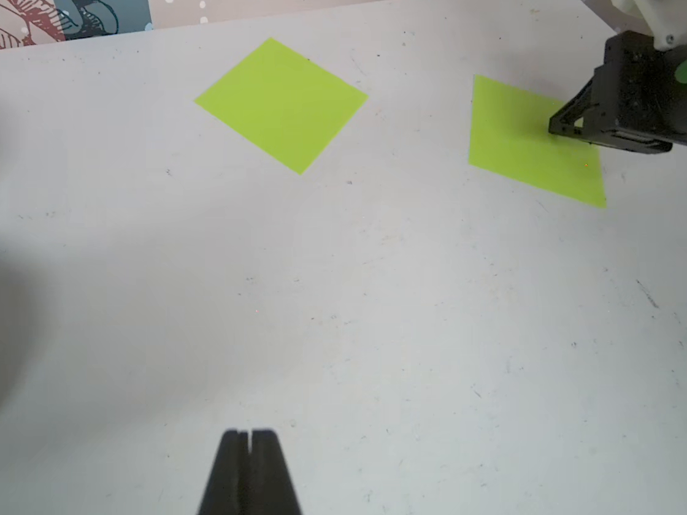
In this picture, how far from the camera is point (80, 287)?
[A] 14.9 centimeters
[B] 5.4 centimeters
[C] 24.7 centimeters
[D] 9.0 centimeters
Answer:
[C] 24.7 centimeters
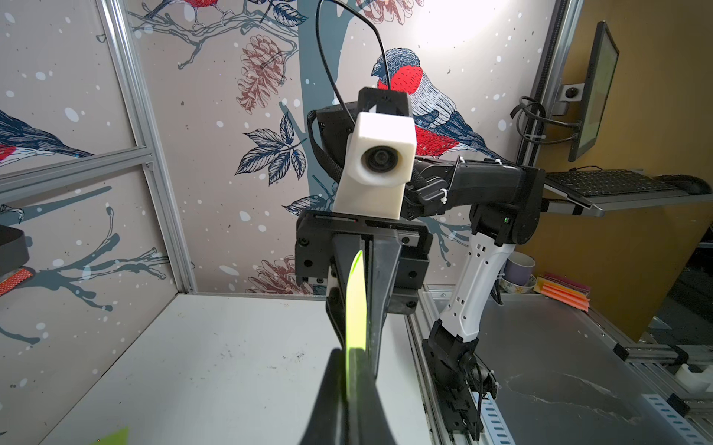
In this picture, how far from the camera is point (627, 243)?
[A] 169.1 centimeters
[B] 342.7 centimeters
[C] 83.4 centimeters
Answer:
[C] 83.4 centimeters
